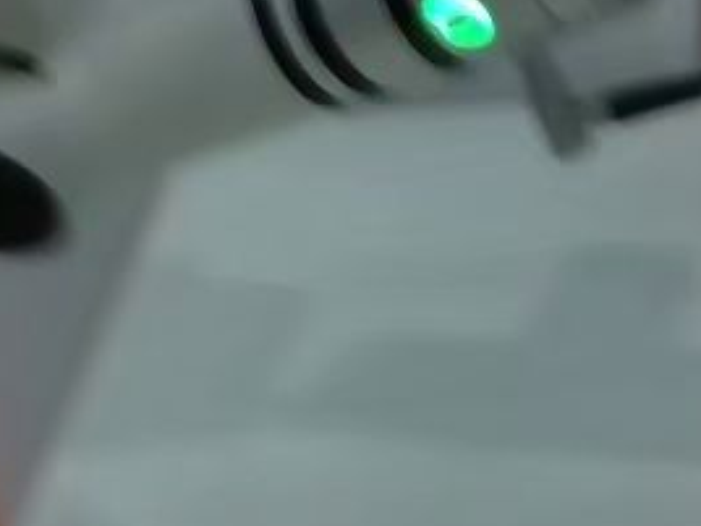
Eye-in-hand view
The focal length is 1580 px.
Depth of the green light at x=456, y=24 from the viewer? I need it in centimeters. Its depth is about 35.7 centimeters.
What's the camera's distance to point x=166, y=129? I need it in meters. It's 0.399 meters away.
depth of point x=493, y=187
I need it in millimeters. Estimated at 628 millimeters.
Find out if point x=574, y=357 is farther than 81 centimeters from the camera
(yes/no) no
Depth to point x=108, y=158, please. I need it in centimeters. 40.8 centimeters, roughly.
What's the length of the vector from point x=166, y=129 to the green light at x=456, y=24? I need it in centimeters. I get 8.3 centimeters.
